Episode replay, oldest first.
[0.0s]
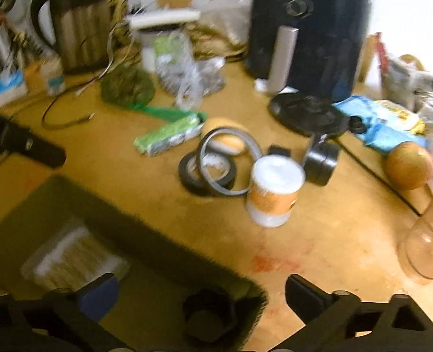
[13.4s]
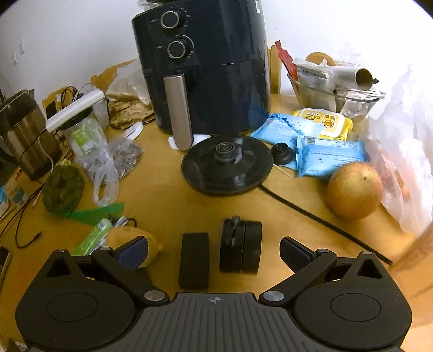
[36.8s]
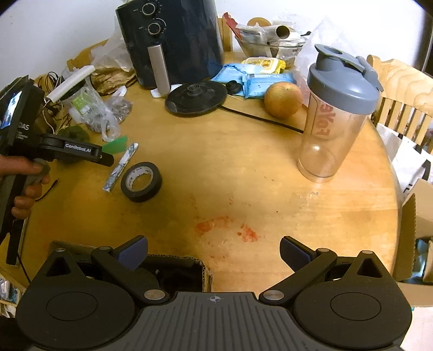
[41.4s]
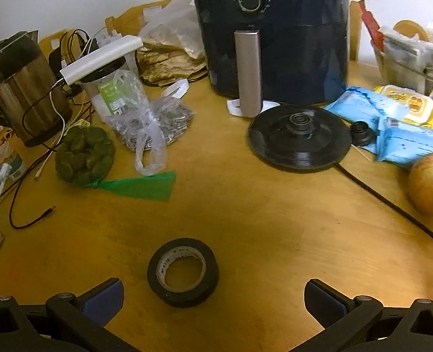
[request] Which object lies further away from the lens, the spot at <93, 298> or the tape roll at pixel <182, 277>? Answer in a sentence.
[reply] The tape roll at pixel <182, 277> is the farther one.
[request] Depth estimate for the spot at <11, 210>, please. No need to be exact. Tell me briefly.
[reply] 0.38 metres.
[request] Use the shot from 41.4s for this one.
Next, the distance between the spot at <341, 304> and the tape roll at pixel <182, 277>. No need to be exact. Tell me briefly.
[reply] 0.20 metres or so.
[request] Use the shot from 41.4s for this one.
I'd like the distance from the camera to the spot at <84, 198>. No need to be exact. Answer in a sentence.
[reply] The spot at <84, 198> sits about 0.37 metres away.
